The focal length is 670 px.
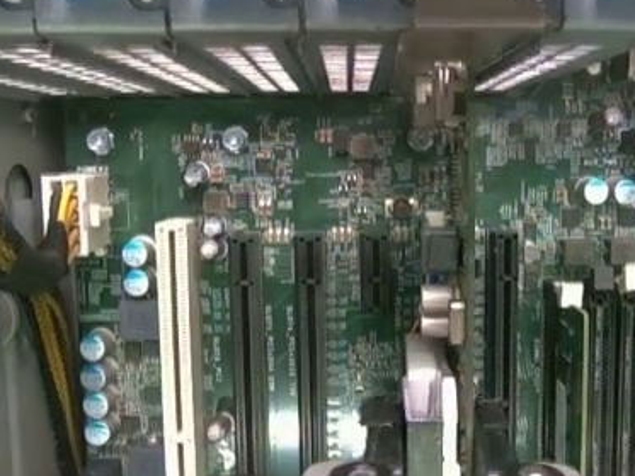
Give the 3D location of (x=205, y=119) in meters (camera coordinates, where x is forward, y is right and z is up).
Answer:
(0.214, -0.035, 0.037)

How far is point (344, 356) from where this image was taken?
22.0cm

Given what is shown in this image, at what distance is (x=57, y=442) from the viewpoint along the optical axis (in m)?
0.222

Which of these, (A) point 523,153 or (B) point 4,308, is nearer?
(B) point 4,308

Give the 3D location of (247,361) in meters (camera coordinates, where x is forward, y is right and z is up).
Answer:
(0.219, -0.022, -0.039)

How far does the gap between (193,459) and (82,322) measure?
0.056 meters

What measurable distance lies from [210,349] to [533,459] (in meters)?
0.112

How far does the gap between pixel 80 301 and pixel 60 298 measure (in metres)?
0.016

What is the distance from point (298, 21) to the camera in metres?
0.104

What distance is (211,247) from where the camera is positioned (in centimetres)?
20.9

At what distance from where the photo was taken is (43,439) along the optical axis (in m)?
0.215

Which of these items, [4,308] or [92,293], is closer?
[4,308]

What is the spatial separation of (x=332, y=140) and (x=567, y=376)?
0.103 meters

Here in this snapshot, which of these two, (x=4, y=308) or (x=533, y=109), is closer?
(x=4, y=308)

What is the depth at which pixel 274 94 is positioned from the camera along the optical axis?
210 millimetres

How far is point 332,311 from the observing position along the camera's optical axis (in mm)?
218

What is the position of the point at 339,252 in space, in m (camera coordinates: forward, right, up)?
(0.216, 0.007, -0.005)

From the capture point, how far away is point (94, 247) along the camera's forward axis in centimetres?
20.5

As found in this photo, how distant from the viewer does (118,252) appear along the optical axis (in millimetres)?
219

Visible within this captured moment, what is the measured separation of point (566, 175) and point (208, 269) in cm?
11.8

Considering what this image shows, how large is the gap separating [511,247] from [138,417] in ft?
0.430
